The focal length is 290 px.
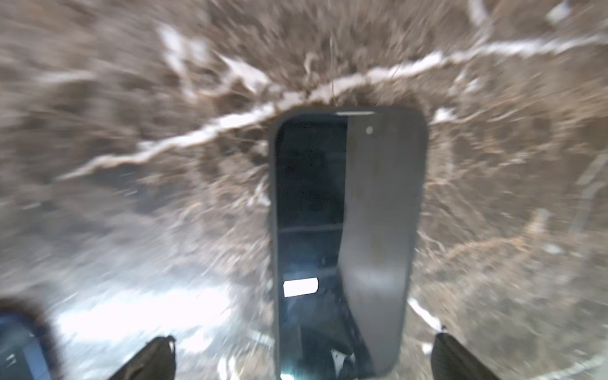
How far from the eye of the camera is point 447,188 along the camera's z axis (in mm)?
156

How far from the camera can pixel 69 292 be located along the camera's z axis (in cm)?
13.2

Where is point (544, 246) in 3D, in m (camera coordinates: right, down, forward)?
(0.153, 0.034, 0.183)

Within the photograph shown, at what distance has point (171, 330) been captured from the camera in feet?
0.488

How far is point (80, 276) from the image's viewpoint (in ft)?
0.430

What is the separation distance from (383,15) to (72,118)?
134 mm

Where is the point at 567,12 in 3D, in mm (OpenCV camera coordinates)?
(128, -81, 139)

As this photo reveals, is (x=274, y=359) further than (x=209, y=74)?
Yes

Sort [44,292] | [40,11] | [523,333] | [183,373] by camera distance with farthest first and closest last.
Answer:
[523,333] > [183,373] > [44,292] > [40,11]

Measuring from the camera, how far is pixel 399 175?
0.462 ft

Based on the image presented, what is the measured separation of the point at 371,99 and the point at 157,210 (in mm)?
109

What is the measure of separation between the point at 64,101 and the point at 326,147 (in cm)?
10.5

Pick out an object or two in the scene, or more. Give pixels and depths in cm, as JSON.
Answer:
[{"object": "counter", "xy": [114, 67], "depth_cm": 11.0}, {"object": "cased phone", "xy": [345, 244], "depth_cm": 14.7}]

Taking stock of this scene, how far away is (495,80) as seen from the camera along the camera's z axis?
142 mm

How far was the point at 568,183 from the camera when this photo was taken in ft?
0.561

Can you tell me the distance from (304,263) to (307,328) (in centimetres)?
3.8

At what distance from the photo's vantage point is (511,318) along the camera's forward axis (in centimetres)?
19.7
